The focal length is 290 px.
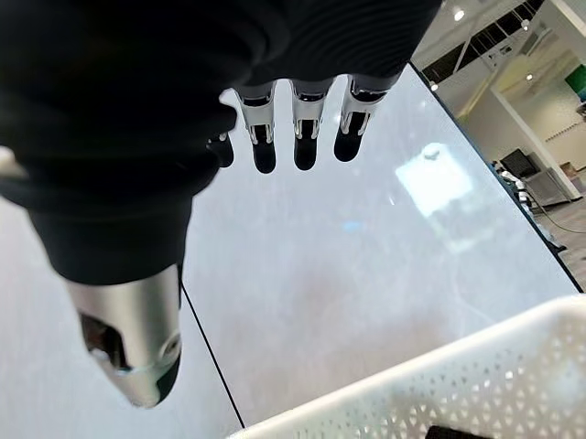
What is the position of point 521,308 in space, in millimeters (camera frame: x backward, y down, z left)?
(-444, 116, -373)

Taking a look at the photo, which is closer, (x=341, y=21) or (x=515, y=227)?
(x=341, y=21)

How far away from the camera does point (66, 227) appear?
0.05m

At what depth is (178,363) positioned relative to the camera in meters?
0.08

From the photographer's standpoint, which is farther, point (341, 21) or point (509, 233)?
point (509, 233)

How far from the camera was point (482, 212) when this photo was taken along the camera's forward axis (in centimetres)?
47.5

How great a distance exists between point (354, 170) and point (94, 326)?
54.1 centimetres

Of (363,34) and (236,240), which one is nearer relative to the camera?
(363,34)

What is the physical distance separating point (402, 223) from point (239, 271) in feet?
1.07

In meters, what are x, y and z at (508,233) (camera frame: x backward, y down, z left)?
(-0.460, 0.000, -0.365)

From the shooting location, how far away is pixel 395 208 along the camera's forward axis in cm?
52.0

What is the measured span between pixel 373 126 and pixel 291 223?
240mm

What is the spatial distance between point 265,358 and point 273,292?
130 millimetres

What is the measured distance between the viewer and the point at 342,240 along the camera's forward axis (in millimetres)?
542

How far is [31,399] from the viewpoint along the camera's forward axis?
57.1 cm

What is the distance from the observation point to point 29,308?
1.936 feet

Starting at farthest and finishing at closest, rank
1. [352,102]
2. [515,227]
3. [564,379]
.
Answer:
1. [515,227]
2. [564,379]
3. [352,102]

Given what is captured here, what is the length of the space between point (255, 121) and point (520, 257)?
500mm

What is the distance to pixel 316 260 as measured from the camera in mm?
553

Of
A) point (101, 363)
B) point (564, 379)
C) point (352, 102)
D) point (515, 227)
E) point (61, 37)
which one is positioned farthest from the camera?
point (515, 227)

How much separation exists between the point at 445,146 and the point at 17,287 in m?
0.88

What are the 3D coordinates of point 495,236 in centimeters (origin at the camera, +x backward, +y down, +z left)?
(-46.5, 0.5, -34.8)

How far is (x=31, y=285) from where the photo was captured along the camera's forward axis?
596 mm
